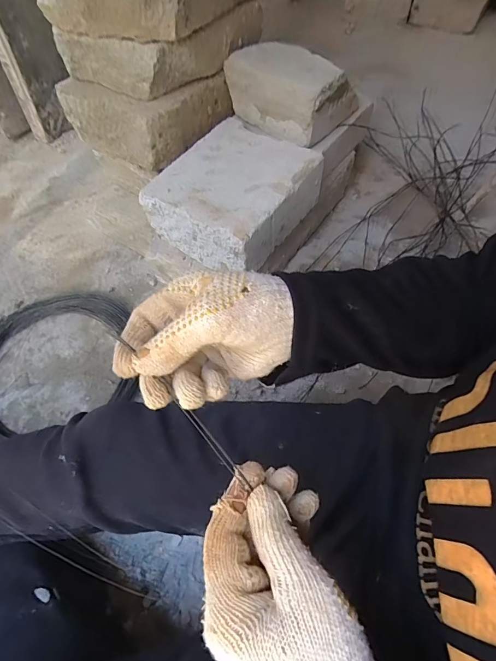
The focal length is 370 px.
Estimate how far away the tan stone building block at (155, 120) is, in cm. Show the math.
Edges: (64, 114), (232, 109)
Actual span ≈ 29.9 cm
Span in pixels = √((232 - 64)² + (114 - 109)²) = 168 px
Depth = focal length · actual span / span in pixels = 370 · 29.9 / 168 = 65.9 cm
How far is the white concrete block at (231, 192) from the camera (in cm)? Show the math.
Edges: (290, 142), (189, 258)
Actual span ≈ 25.8 cm
Span in pixels = √((290 - 189)² + (258 - 142)²) = 154 px
Depth = focal length · actual span / span in pixels = 370 · 25.8 / 154 = 62.0 cm
